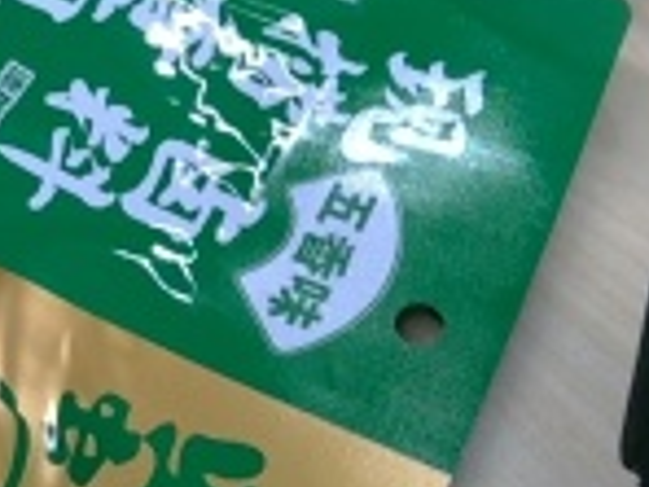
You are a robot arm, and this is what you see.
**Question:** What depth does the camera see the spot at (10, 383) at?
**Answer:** 15.6 centimetres

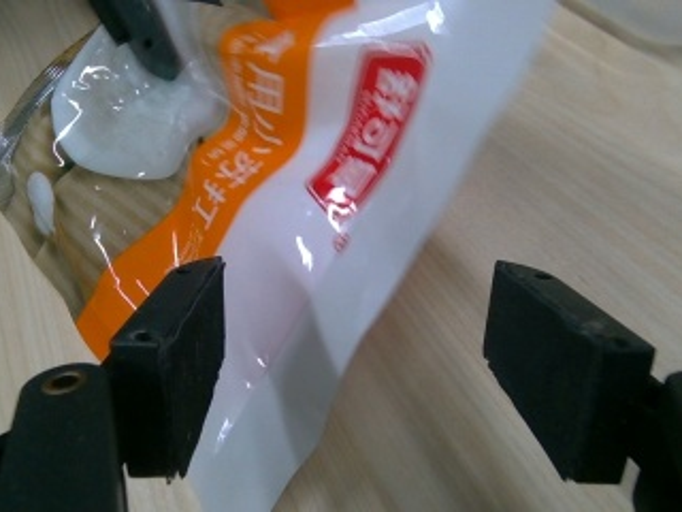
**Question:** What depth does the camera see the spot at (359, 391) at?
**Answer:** 13.3 centimetres

